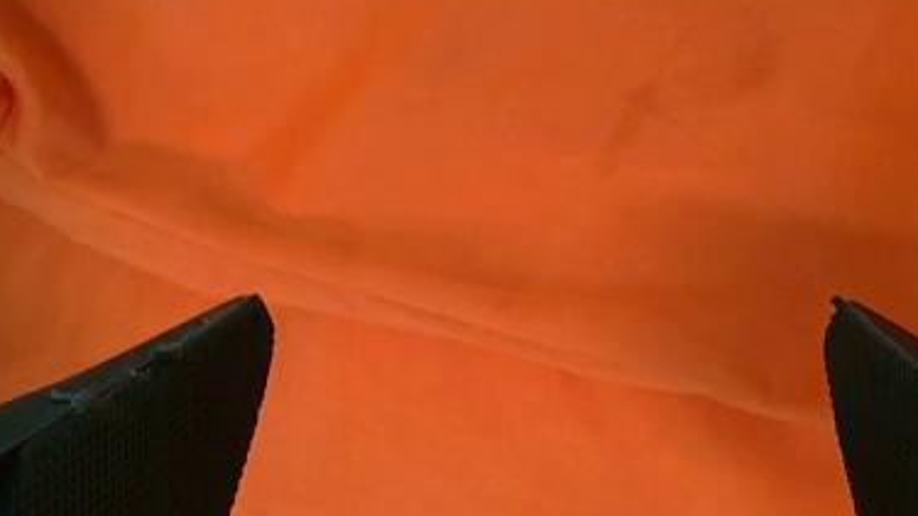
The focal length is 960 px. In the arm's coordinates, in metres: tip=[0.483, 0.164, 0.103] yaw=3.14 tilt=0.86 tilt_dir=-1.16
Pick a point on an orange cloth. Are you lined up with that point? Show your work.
Orange cloth: pixel (552, 77)
Going straight down, the gripper lands at: (714, 247)
Offset right in the picture ≈ -0.041 m
Offset up in the picture ≈ 0.040 m
Picture right, in the arm's axes = (cos(yaw), sin(yaw)) = (cos(3.14), sin(3.14)) = (-1.000, 0.002)
Picture up, in the arm's axes = (-sin(yaw), cos(yaw)) = (-0.002, -1.000)
Move = offset right × picture right + offset up × picture up = -0.041 × (-1.000, 0.002) + 0.040 × (-0.002, -1.000) = (0.041, -0.040) m
New position = tip + move = (0.483, 0.164) + (0.041, -0.040) = (0.524, 0.124) m
Distance to move = √(0.041² + (-0.040)²) = 0.057 m
Lined up (within 0.02 m)? 0.057 ≥ 0.02, so no
